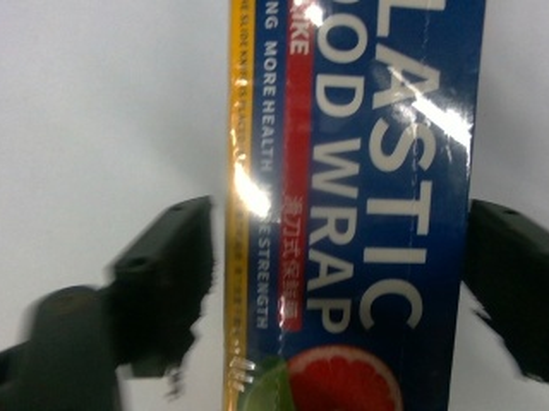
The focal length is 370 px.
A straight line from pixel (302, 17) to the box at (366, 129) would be 2.6 cm long.
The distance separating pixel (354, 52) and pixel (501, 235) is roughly 5.0 cm.
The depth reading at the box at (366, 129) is 7.6 cm.
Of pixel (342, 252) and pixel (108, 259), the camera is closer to pixel (342, 252).
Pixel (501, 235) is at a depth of 7.6 cm.
